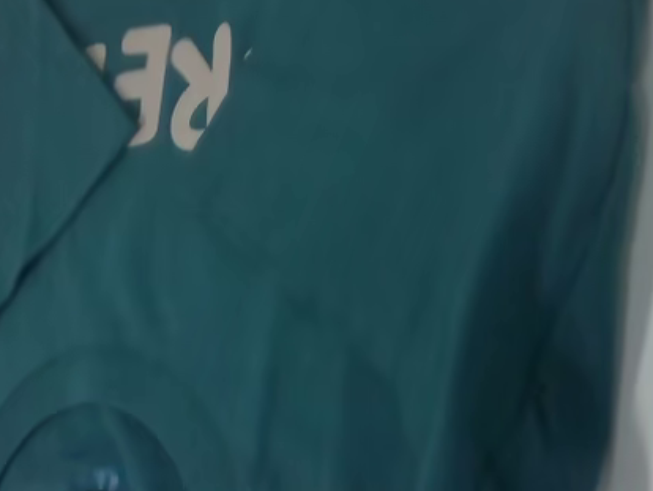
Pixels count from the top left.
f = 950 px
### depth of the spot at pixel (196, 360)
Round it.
The spot at pixel (196, 360) lies at roughly 36 cm from the camera.

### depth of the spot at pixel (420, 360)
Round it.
The spot at pixel (420, 360) lies at roughly 30 cm from the camera.

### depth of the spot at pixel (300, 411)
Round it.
The spot at pixel (300, 411) lies at roughly 32 cm from the camera.

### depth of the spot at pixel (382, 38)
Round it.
The spot at pixel (382, 38) lies at roughly 34 cm from the camera.

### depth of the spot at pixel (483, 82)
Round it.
The spot at pixel (483, 82) lies at roughly 31 cm from the camera.

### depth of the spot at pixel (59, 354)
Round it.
The spot at pixel (59, 354) lies at roughly 41 cm from the camera.

